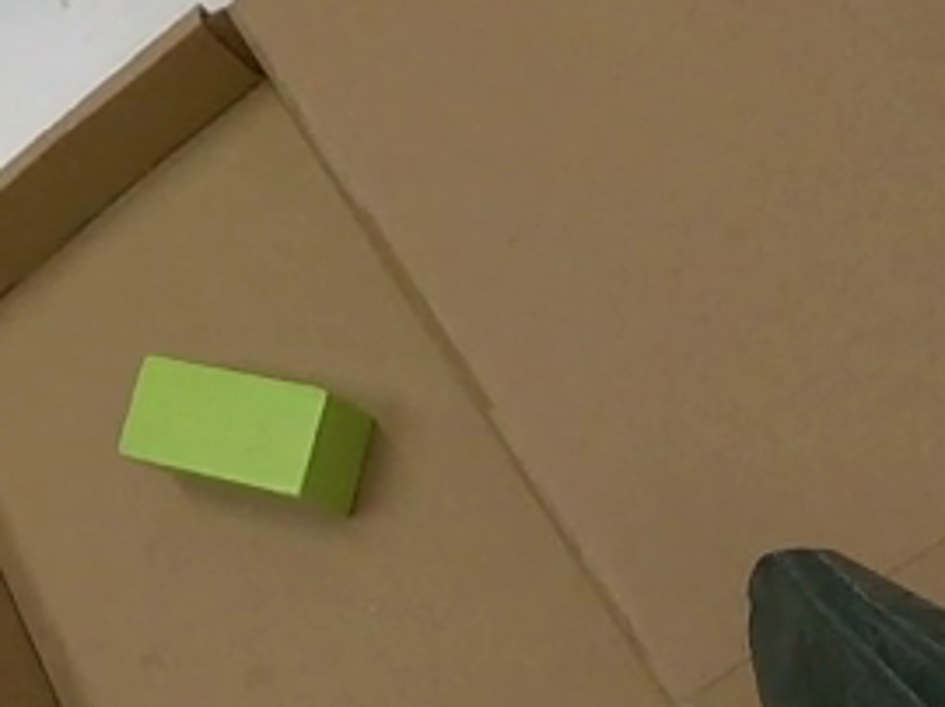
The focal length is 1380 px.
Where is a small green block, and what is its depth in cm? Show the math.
Position in the image: (218, 425)
Opposite edges: (133, 399), (360, 458)
Size in the image = sqrt((360 - 133)**2 + (458 - 399)**2) = 235 px
Actual size ~ 5.4 cm
Depth = focal length * actual size / size in the image = 1380 * 5.4 / 235 = 31.7 cm
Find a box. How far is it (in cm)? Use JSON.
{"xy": [691, 113], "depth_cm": 28.2}
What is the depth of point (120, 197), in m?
0.363
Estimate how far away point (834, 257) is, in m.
0.264
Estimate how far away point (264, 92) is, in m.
0.351
